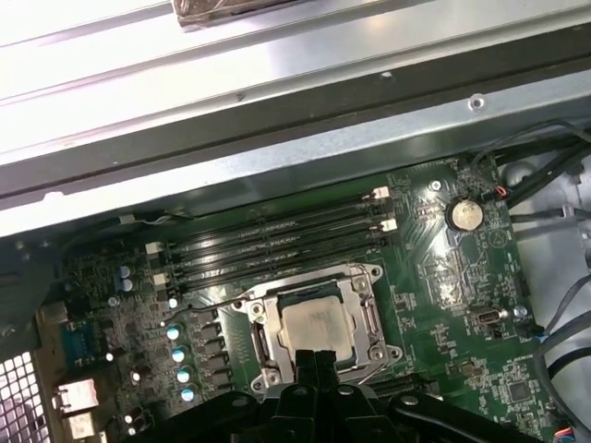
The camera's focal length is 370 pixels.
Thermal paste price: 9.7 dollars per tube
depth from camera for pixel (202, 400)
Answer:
Roughly 24.4 cm.
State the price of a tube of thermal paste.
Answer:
A tube of thermal paste costs 9.7 dollars.
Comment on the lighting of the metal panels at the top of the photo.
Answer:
Bright, with glare and overexposed patches.
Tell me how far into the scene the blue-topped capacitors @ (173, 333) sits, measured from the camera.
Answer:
Roughly 23.7 cm.
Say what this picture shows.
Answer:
A black gripper reaches over a green computer motherboard with a processor in its socket, inside an open metal case.
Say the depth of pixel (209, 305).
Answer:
Roughly 24.5 cm.
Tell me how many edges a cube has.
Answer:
A cube has 12 edges.
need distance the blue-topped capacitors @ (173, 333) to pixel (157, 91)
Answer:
Roughly 17.5 cm.
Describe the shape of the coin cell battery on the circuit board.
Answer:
The coin cell battery is round and flat, like a disc.
